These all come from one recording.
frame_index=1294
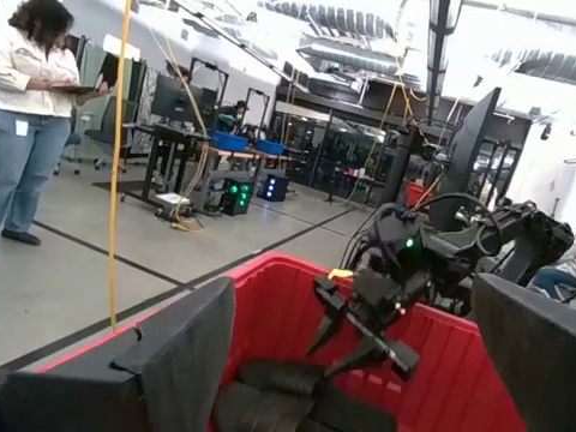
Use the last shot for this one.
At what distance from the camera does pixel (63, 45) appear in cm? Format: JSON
{"answer_cm": 237}
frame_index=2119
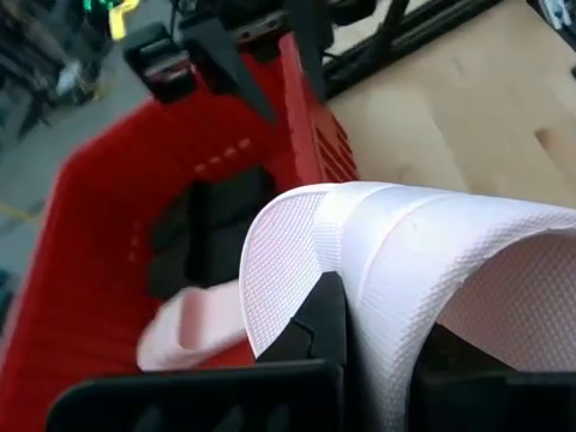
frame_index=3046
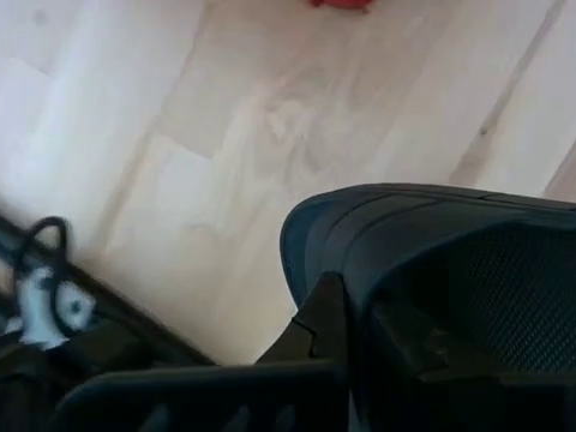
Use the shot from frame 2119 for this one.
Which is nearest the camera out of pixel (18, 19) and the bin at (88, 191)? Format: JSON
{"answer": "bin at (88, 191)"}
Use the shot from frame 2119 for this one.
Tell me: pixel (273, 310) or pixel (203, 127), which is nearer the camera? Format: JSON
{"answer": "pixel (273, 310)"}
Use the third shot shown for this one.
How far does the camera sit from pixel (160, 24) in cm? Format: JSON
{"answer_cm": 27}
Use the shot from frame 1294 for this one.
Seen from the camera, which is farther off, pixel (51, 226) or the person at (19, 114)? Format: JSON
{"answer": "pixel (51, 226)"}
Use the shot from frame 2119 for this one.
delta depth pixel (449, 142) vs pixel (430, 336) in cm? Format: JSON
{"answer_cm": 43}
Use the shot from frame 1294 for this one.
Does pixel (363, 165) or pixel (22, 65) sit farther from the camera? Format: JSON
{"answer": "pixel (363, 165)"}
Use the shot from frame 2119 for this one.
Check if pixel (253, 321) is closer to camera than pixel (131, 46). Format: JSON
{"answer": true}
